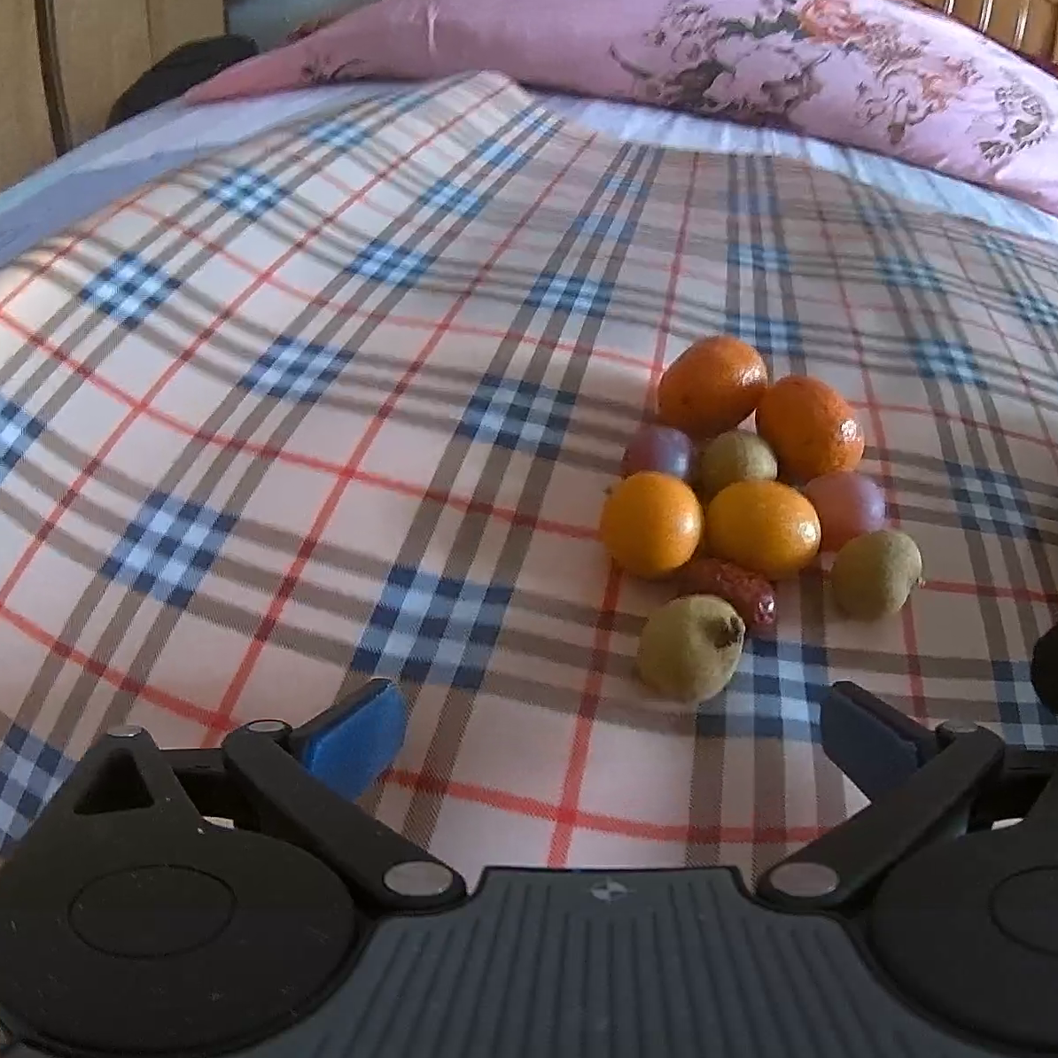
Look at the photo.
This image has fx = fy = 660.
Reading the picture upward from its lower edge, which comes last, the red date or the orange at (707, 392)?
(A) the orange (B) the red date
(A)
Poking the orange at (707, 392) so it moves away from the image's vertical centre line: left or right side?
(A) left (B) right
(A)
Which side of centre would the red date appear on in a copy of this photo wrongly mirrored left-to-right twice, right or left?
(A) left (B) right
(B)
